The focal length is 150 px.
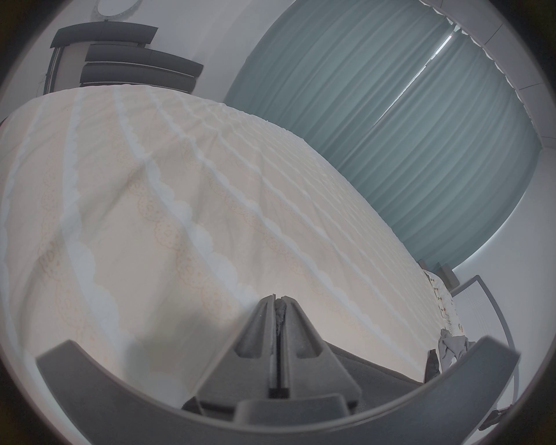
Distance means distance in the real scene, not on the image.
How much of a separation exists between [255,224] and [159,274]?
0.319ft

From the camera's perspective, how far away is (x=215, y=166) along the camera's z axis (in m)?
0.18

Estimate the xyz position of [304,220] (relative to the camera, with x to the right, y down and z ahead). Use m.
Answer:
(0.039, -0.003, 0.217)

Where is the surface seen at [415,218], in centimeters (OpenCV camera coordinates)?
(127.4, -4.0, 108.1)

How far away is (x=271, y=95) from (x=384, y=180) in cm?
141.6

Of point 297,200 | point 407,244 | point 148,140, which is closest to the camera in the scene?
point 148,140

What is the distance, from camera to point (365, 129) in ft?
3.44

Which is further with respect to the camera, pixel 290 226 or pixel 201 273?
pixel 290 226

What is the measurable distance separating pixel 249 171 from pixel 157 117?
18.1 cm

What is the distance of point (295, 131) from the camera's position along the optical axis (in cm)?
135.1

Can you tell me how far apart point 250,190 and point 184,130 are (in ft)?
0.49

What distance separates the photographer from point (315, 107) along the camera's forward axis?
3.849 ft

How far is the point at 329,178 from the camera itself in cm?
56.2

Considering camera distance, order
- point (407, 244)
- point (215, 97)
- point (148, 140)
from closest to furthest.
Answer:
point (148, 140) → point (407, 244) → point (215, 97)

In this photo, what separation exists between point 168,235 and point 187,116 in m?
0.27

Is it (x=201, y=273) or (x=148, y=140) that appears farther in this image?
(x=148, y=140)

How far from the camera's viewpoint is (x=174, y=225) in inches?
3.82

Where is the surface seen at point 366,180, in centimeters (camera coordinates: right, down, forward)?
(80.1, -37.8, 120.0)

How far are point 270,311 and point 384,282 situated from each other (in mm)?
301

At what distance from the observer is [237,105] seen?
1.52m

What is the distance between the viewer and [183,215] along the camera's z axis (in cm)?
10.7

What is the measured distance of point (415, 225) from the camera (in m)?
1.10

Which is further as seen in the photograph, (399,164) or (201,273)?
(399,164)
